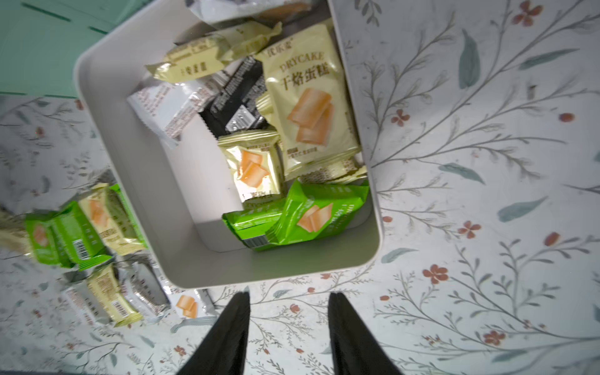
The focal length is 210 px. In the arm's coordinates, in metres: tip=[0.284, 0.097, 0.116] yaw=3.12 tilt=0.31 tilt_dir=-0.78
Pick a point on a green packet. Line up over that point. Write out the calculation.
Green packet: at (78, 237)
Going straight down, the gripper lands at: (312, 232)
Offset right in the image ≈ -0.301 m
Offset up in the image ≈ -0.058 m
Image right, in the arm's axes = (cos(yaw), sin(yaw)) = (cos(3.12), sin(3.12)) = (-1.000, 0.022)
Image up, in the arm's axes = (-sin(yaw), cos(yaw)) = (-0.022, -1.000)
Move = offset right · image right + offset up · image up = -0.301 · (-1.000, 0.022) + (-0.058) · (-0.022, -1.000) = (0.302, 0.051) m
New position = tip + move = (0.284, 0.097) + (0.302, 0.051) = (0.586, 0.148) m
Length of the move = √(0.302² + 0.051²) = 0.306 m
Lined up before the move (within 0.02 m)? 0.306 ≥ 0.02, so no
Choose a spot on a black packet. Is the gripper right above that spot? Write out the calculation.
Black packet: at (230, 115)
Going straight down, the gripper lands at: (312, 232)
Offset right in the image ≈ -0.075 m
Offset up in the image ≈ 0.080 m
Image right, in the arm's axes = (cos(yaw), sin(yaw)) = (cos(3.12), sin(3.12)) = (-1.000, 0.022)
Image up, in the arm's axes = (-sin(yaw), cos(yaw)) = (-0.022, -1.000)
Move = offset right · image right + offset up · image up = -0.075 · (-1.000, 0.022) + 0.080 · (-0.022, -1.000) = (0.073, -0.082) m
New position = tip + move = (0.284, 0.097) + (0.073, -0.082) = (0.357, 0.015) m
Length of the move = √(0.073² + (-0.082)²) = 0.110 m
Lined up (within 0.02 m)? 0.110 ≥ 0.02, so no
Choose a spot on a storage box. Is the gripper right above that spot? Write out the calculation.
Storage box: at (178, 186)
Going straight down, the gripper lands at: (312, 232)
Offset right in the image ≈ -0.148 m
Offset up in the image ≈ 0.014 m
Image right, in the arm's axes = (cos(yaw), sin(yaw)) = (cos(3.12), sin(3.12)) = (-1.000, 0.022)
Image up, in the arm's axes = (-sin(yaw), cos(yaw)) = (-0.022, -1.000)
Move = offset right · image right + offset up · image up = -0.148 · (-1.000, 0.022) + 0.014 · (-0.022, -1.000) = (0.148, -0.017) m
New position = tip + move = (0.284, 0.097) + (0.148, -0.017) = (0.432, 0.080) m
Length of the move = √(0.148² + (-0.017)²) = 0.149 m
Lined up (within 0.02 m)? 0.149 ≥ 0.02, so no
